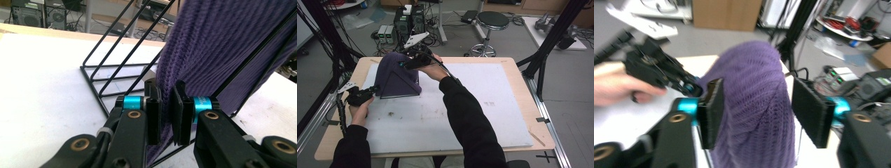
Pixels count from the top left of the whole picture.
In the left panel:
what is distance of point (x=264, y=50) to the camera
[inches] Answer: In this image, the depth of point (x=264, y=50) is roughly 4.8 in.
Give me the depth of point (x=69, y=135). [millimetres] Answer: Point (x=69, y=135) is at a depth of 134 mm.
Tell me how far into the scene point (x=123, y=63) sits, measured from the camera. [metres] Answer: Point (x=123, y=63) has a depth from the camera of 0.202 m.
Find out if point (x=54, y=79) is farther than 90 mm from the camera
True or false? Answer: true
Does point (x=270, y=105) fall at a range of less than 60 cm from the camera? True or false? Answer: true
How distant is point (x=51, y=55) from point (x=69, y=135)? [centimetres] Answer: Taking depth into account, point (x=69, y=135) and point (x=51, y=55) are 13.9 cm apart.
